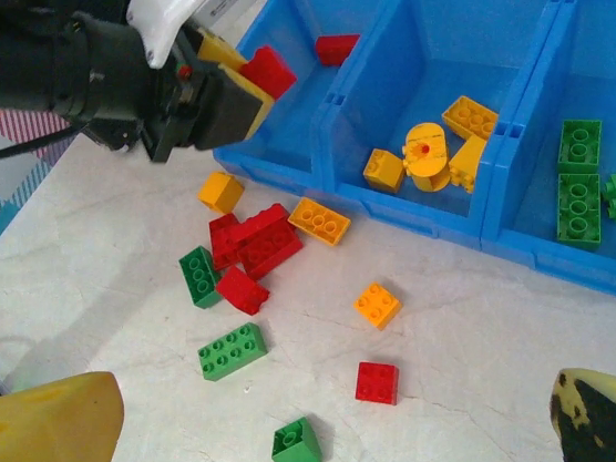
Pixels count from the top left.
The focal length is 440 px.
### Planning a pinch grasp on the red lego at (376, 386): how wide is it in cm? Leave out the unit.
3.3

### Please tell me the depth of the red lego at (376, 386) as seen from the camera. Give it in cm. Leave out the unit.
36.7

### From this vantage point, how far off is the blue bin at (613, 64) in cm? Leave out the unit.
41.1

